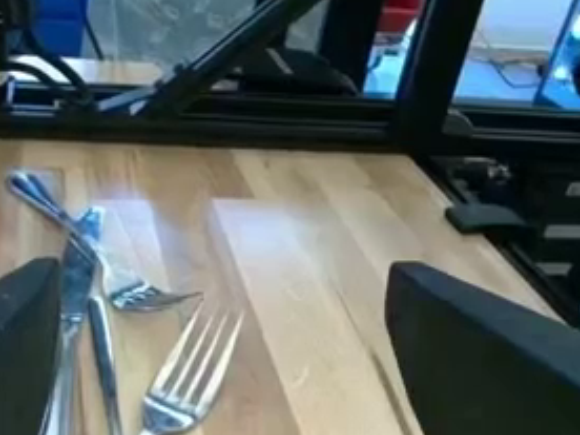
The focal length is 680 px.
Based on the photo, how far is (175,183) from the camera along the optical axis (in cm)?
46.5

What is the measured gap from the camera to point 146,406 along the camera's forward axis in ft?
0.961

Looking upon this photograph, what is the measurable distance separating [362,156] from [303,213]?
117mm

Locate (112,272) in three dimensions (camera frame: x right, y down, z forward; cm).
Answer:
(-9.7, 3.0, 36.5)

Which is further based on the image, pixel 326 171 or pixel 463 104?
pixel 463 104

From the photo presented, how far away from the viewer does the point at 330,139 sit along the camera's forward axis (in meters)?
0.562

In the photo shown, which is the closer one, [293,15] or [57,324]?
[57,324]

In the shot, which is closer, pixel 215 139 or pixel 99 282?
pixel 99 282

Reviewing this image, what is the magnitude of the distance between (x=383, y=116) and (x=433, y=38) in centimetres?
7.5

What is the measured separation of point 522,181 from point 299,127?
21.5 cm

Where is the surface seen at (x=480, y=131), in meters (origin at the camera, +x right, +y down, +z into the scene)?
(0.158, -0.075, 0.619)

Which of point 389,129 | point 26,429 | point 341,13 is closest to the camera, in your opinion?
point 26,429

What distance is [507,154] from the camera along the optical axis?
62.4 cm

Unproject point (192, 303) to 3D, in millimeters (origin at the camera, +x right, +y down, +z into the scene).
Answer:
(-53, 46, 363)

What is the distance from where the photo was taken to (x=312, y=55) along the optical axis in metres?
0.664

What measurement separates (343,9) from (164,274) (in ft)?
1.789

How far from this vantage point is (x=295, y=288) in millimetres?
397

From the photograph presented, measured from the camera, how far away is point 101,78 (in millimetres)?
586

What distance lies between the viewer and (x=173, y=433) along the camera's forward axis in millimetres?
288

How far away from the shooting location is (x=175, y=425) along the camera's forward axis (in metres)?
0.289

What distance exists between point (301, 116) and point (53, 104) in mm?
202

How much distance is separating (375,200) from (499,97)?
22.9 cm

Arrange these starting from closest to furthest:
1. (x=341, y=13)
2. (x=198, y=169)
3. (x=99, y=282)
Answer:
(x=99, y=282) < (x=198, y=169) < (x=341, y=13)
